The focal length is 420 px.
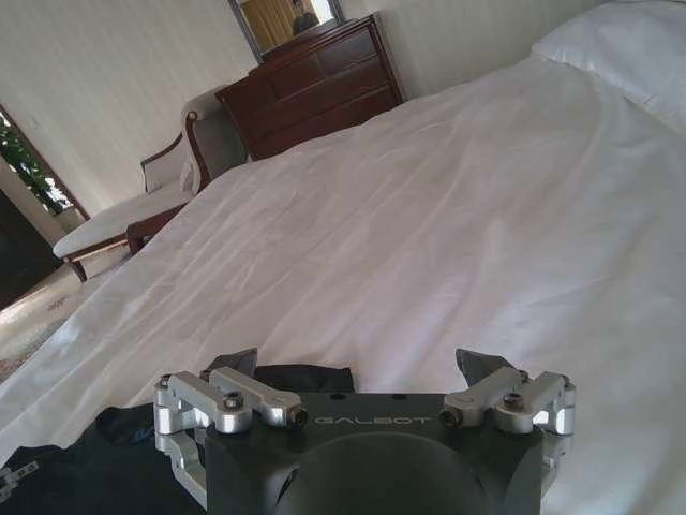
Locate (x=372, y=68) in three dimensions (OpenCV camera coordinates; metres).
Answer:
(0.219, -1.218, 2.640)

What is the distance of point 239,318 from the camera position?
23.41 inches

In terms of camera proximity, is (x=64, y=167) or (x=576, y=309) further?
(x=64, y=167)

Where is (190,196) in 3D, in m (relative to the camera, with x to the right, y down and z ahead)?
(-1.054, -0.456, 2.990)

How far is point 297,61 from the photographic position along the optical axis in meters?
2.691

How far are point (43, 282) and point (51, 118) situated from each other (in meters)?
1.675

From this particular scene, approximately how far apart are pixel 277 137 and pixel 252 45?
748 mm

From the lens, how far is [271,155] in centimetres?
301.7

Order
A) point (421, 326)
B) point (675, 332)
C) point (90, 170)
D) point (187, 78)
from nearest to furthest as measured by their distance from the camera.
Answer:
point (675, 332), point (421, 326), point (187, 78), point (90, 170)

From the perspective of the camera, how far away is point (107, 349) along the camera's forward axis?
68.6 centimetres

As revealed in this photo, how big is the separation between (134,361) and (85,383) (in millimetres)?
86

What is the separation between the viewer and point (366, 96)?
2.734 m

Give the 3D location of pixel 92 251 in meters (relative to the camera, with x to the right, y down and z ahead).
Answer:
(-2.030, -0.075, 3.450)

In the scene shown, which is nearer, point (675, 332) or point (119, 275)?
point (675, 332)

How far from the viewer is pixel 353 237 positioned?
65.8 cm

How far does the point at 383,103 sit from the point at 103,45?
7.568 ft

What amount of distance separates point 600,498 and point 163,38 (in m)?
3.771

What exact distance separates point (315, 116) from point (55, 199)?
3681 mm

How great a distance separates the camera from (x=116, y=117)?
3.575 meters

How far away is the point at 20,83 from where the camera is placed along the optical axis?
3534 mm

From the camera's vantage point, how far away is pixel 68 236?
3.544 m

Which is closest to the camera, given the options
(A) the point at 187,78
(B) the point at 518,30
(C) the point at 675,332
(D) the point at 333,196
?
(C) the point at 675,332

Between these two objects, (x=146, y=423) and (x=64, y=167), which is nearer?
(x=146, y=423)
